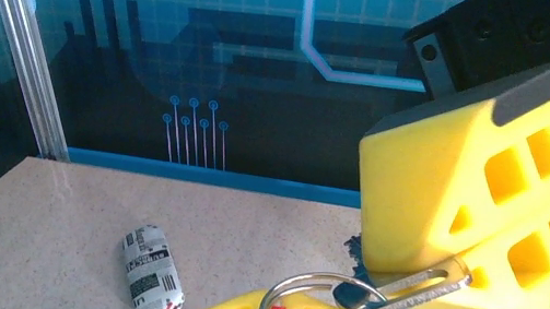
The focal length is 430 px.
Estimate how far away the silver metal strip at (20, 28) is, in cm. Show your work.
Actual size ≈ 4.9 cm
Endpoints: (7, 33), (36, 24)
Size in the image = √((36 − 7)² + (33 − 24)²) = 30 px
Depth = focal length × actual size / size in the image = 430 × 4.9 / 30 = 70.2 cm
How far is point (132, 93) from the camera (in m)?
0.78
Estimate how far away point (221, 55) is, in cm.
70.8
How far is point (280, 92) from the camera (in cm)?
71.9
